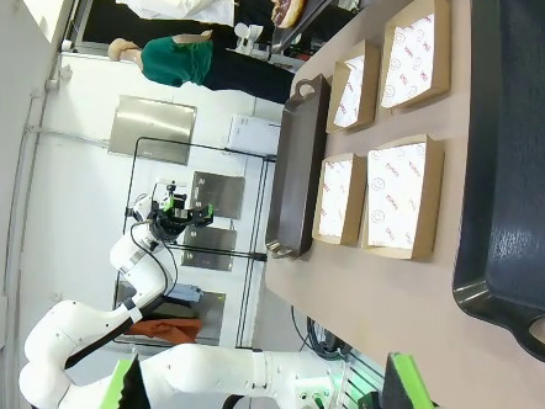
How much more depth does pixel (x=126, y=74) have than pixel (x=15, y=22)? -> 1.28 metres
Please report the distance between the lens and pixel (x=529, y=377). -> 0.31 metres
Is pixel (x=382, y=104) less than 1.3 metres out from the lens? -> yep
Need depth of pixel (x=65, y=129) from the camera. -> 4.04 metres
How far back from the lens is pixel (x=11, y=388)? -> 3.46 metres
Measure pixel (x=15, y=22) to pixel (x=382, y=104), straight line. -> 3.47 metres
